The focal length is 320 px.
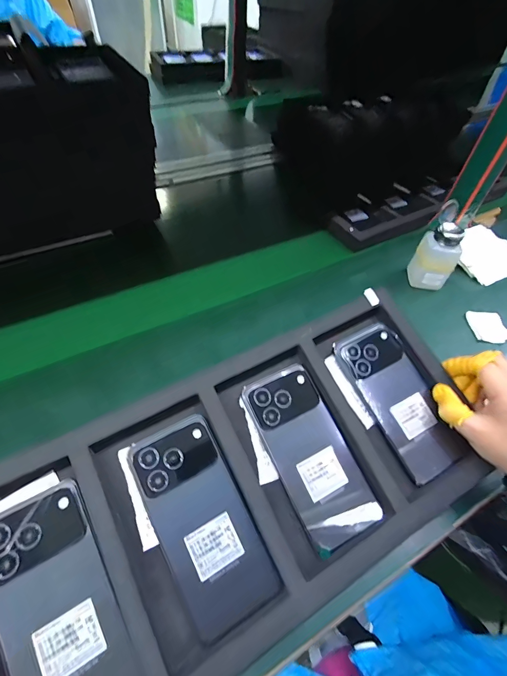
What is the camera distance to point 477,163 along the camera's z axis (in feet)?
1.690

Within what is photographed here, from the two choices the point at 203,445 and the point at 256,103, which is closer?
the point at 203,445

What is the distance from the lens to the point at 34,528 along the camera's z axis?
246 millimetres

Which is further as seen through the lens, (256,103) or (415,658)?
(256,103)

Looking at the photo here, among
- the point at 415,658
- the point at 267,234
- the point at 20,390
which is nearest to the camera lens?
the point at 415,658

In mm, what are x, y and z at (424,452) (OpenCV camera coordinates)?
(170, 114, 323)

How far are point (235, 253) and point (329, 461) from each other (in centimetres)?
127.1

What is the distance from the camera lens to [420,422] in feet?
1.106

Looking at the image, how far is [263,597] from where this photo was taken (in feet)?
0.859

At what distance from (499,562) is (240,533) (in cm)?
47.1

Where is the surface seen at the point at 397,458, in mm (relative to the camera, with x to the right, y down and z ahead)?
(144, 121, 326)

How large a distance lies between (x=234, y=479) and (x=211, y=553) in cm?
5.9

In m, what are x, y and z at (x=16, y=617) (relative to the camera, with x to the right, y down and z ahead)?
(-0.168, 0.198, 0.230)

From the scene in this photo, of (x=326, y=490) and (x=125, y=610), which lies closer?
(x=125, y=610)

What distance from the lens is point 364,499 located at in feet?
0.995

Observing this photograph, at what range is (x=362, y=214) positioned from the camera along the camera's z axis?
65.7 centimetres

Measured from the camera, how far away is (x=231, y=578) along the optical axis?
26.5cm

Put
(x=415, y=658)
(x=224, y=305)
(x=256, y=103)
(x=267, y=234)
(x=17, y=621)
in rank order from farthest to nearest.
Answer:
1. (x=267, y=234)
2. (x=256, y=103)
3. (x=224, y=305)
4. (x=415, y=658)
5. (x=17, y=621)

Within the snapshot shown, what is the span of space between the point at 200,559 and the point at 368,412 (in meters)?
0.209

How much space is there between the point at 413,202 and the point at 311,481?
2.254ft

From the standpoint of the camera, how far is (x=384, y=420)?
0.340m

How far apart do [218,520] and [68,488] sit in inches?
4.93

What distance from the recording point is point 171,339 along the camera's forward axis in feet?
1.556
